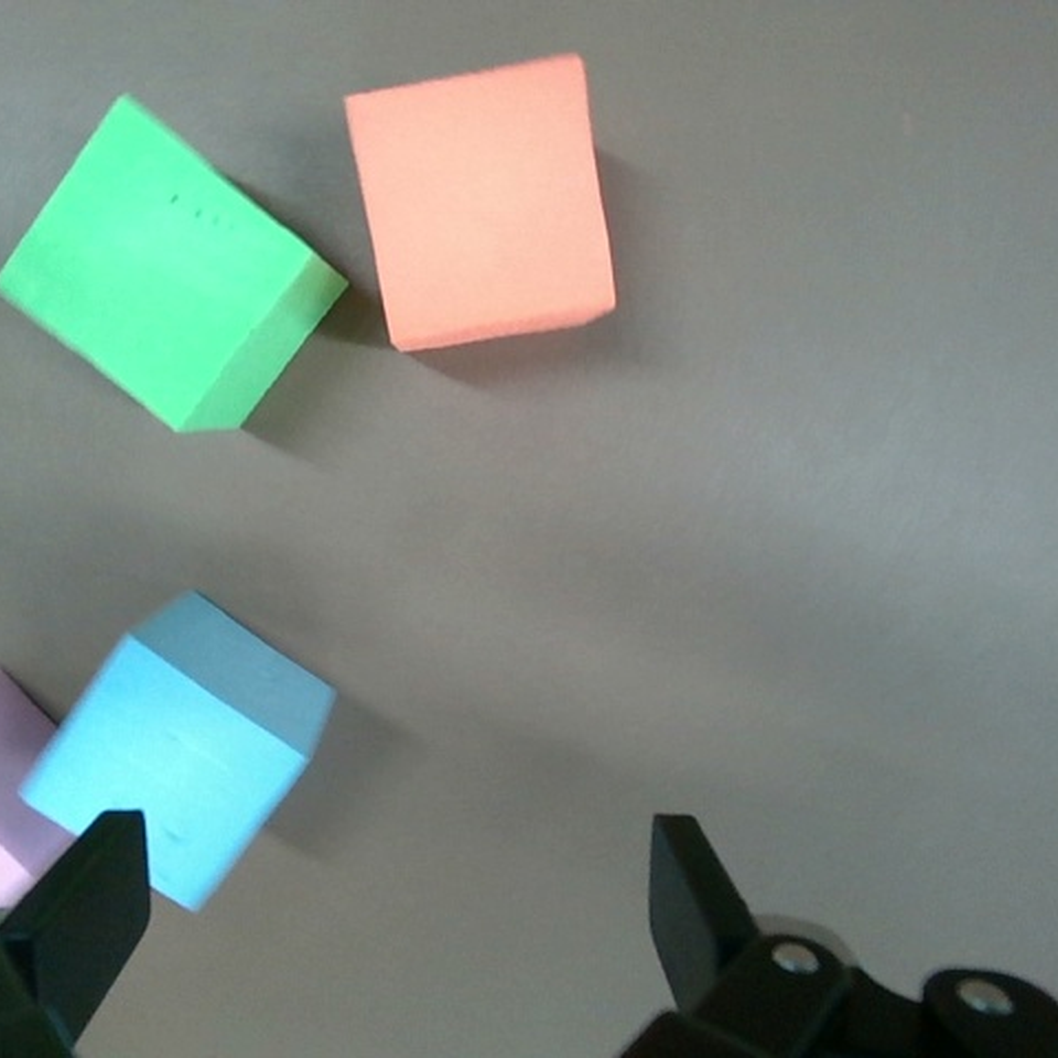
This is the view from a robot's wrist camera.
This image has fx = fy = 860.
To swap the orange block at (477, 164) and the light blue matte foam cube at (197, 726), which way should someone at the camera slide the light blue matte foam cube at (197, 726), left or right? Right
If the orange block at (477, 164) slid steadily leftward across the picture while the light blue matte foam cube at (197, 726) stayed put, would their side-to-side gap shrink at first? Yes
